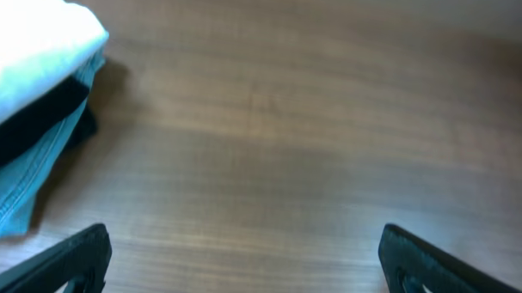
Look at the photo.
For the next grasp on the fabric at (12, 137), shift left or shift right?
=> Left
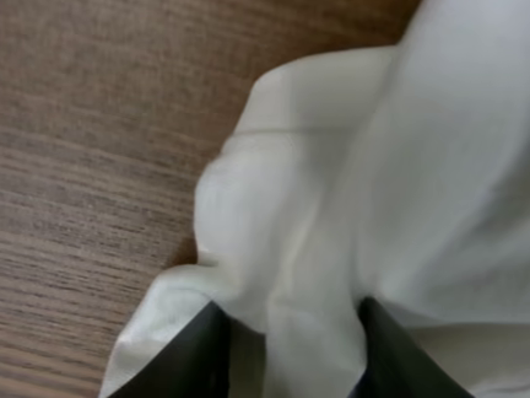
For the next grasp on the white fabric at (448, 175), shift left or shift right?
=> Right
